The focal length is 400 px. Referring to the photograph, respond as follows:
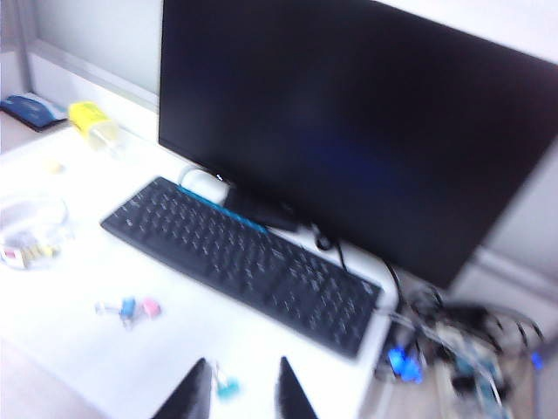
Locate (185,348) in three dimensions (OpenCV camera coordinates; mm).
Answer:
(-128, 182, 515)

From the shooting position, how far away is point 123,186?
0.73 m

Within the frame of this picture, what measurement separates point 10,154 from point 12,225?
192 mm

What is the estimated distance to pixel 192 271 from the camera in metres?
0.59

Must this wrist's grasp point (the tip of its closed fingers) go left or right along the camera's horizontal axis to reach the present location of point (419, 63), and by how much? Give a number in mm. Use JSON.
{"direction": "right", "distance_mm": 159}

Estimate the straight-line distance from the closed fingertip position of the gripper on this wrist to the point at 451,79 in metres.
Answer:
0.43

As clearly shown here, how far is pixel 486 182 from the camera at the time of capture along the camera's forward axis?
0.47 m

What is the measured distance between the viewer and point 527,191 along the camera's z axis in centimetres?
57.5

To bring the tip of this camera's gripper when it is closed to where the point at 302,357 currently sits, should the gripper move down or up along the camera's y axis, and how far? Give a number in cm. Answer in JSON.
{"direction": "down", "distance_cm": 16.6}

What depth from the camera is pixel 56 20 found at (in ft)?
2.70

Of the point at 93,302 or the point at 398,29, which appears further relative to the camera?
the point at 93,302

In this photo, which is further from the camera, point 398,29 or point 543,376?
point 543,376

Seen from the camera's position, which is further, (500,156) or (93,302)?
(93,302)

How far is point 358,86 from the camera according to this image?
1.587 feet

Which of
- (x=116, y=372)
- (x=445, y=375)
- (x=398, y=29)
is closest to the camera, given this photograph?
(x=398, y=29)

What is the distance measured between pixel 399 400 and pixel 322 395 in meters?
0.15

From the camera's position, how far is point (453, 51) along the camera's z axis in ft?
1.38

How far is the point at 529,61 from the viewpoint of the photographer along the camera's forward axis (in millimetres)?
396

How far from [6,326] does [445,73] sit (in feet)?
1.95

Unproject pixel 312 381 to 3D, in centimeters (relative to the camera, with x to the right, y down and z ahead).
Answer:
(3.7, 22.5, 51.7)

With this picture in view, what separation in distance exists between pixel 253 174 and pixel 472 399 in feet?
1.47

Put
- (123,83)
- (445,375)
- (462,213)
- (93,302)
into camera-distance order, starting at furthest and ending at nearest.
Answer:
1. (123,83)
2. (445,375)
3. (93,302)
4. (462,213)

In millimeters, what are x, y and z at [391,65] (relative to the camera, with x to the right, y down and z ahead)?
(123, -163, 454)

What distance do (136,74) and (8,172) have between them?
0.29m

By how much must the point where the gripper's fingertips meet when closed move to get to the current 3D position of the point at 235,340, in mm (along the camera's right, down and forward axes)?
(-57, 142, 444)

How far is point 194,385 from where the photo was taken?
8.3 cm

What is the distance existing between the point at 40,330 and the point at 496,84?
1.966 feet
